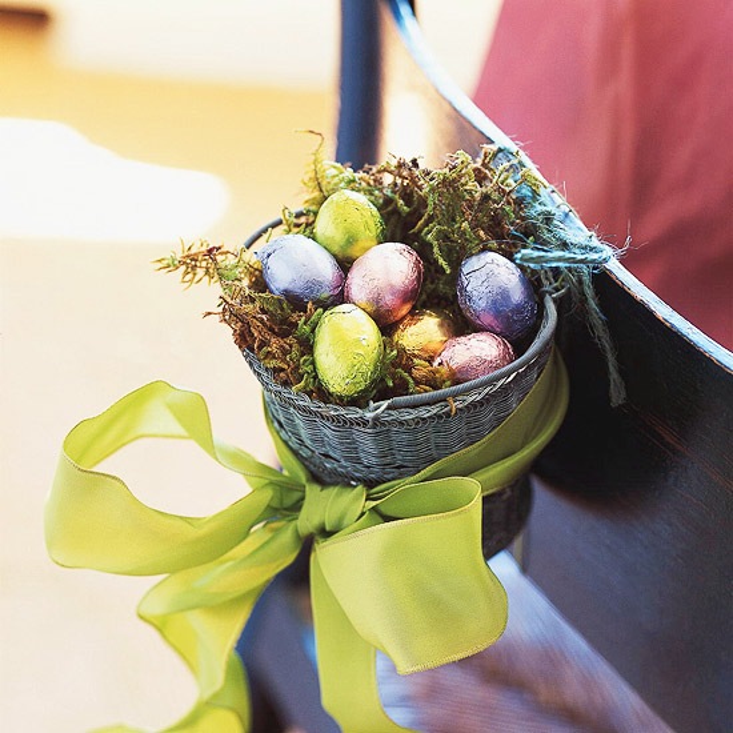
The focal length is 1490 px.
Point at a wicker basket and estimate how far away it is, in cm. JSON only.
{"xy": [411, 427], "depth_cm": 52.0}
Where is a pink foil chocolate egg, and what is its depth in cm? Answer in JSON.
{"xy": [385, 281], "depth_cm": 53.5}
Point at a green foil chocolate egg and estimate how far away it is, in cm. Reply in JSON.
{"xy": [348, 351], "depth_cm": 51.2}
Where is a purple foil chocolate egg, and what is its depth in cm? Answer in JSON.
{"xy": [496, 295], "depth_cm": 53.4}
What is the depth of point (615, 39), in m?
0.738
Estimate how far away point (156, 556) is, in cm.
59.5
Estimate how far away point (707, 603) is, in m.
0.559
